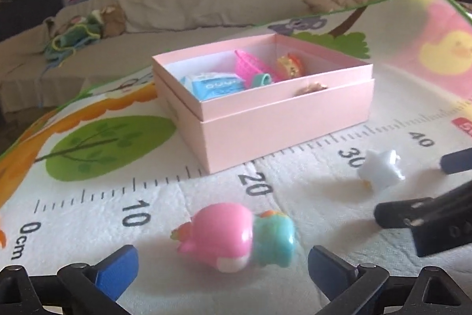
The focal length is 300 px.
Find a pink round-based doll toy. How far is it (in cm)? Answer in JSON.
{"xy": [224, 236], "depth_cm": 15.4}
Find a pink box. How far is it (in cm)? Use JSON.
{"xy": [231, 130], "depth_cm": 24.1}
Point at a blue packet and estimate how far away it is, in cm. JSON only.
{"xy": [206, 86], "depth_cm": 30.9}
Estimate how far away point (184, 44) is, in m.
1.05
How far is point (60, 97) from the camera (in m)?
1.16
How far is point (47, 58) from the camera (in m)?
1.26
